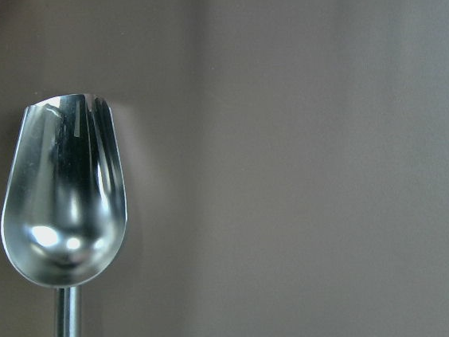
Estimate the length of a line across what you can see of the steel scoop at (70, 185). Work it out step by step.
Physical span: about 14.6 cm
Edge pixels: (51, 286), (87, 95)
Span in the image = sqrt((87 - 51)^2 + (286 - 95)^2) = 194 px
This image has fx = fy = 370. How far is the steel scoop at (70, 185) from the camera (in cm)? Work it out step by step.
Depth = focal length * physical span / span in the image = 370 * 14.6 / 194 = 27.8 cm
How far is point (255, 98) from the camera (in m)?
0.29
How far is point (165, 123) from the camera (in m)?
0.30
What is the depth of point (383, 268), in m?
0.30
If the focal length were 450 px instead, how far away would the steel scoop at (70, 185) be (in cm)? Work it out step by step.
Depth = focal length * physical span / span in the image = 450 * 14.6 / 194 = 33.9 cm
